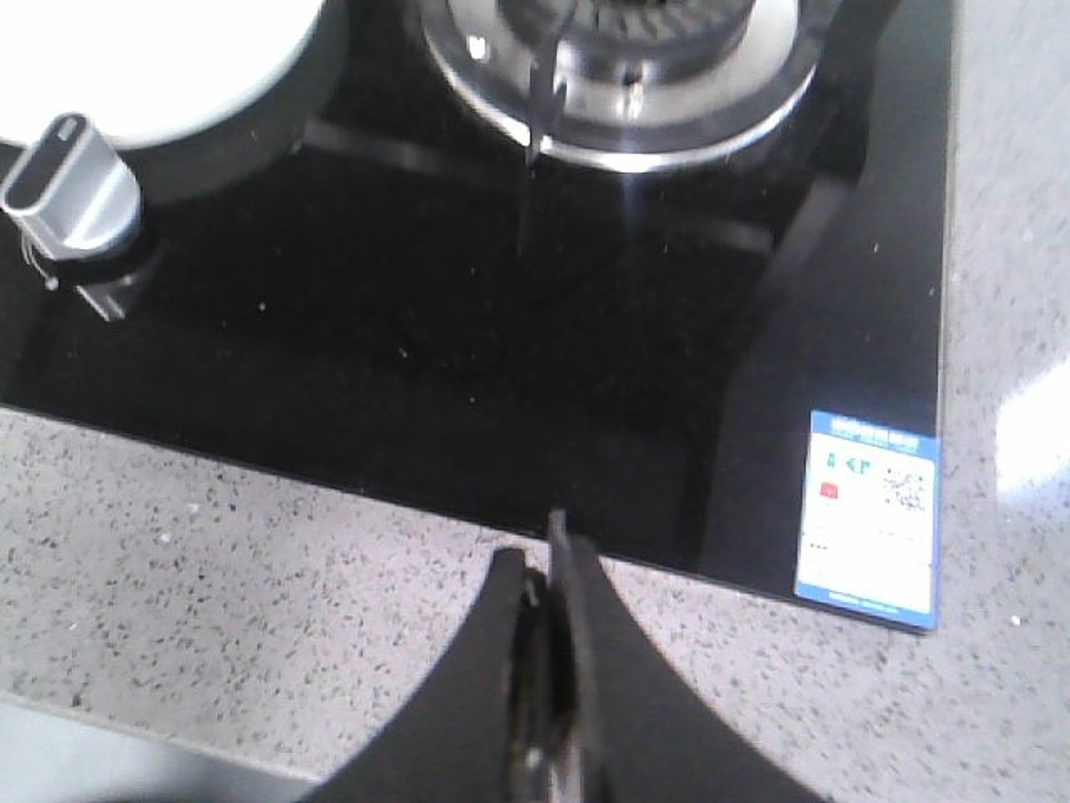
the sticker how wide
Approximately 4.6 cm.
Distance of the plate from the lens?
Approximately 33.6 cm.
Work out how far the sticker is from the camera's viewpoint.
Approximately 28.3 cm.
If you measured straight from the plate at (134, 51) to the sticker at (870, 512) with a ruler, what would you get?
Approximately 33.3 cm.
